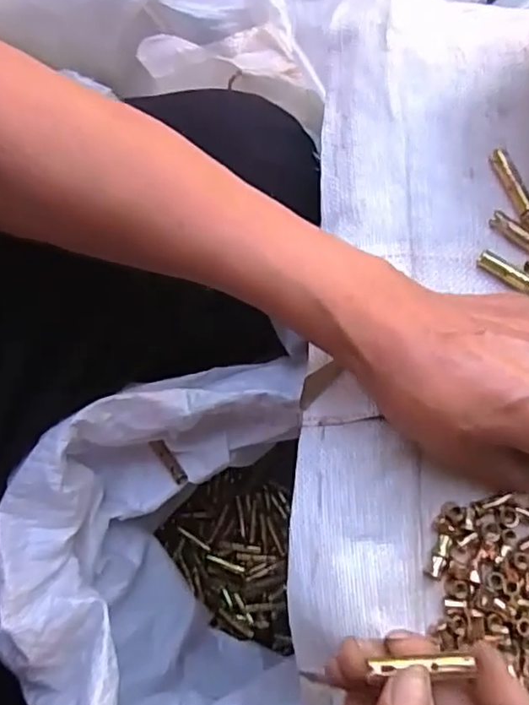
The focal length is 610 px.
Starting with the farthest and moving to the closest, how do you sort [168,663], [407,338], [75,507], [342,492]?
[168,663], [75,507], [342,492], [407,338]

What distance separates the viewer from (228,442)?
444mm

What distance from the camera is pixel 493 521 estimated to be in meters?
0.301

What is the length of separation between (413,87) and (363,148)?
0.049 metres

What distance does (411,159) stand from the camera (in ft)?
1.131

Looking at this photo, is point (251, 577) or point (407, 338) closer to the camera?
point (407, 338)

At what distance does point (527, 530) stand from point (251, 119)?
0.290 metres

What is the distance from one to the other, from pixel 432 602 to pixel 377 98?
0.901 feet

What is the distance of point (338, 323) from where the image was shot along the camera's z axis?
0.838 ft

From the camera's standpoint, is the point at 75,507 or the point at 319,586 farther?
the point at 75,507

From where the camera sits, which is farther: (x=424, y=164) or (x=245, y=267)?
(x=424, y=164)

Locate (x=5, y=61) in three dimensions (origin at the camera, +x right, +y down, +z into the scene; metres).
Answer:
(-0.104, -0.117, 0.252)

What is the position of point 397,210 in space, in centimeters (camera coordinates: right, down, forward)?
(7.4, -7.9, 33.6)

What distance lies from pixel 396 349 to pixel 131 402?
192mm

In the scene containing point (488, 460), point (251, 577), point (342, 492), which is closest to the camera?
point (488, 460)

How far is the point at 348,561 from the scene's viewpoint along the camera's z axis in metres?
0.302

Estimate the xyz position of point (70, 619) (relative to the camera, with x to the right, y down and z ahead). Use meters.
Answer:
(-0.115, 0.159, 0.374)

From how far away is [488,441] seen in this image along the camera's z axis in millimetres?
262

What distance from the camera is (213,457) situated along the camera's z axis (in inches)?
17.52

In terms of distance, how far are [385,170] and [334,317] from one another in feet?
0.431

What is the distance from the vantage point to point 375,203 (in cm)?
33.8

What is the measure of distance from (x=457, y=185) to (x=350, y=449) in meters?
0.163

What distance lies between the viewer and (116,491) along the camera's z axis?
45.2cm
